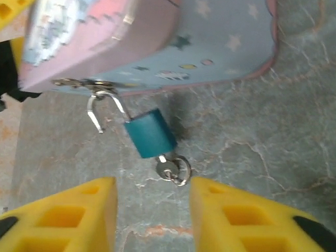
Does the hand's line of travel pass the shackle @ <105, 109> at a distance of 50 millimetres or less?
no
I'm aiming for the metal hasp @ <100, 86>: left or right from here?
left
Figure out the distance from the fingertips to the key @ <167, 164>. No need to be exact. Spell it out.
fifty-six millimetres
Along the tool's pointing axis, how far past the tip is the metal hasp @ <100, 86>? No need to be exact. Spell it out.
sixty-three millimetres
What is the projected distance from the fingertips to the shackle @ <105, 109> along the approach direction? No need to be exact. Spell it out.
one hundred thirty-nine millimetres
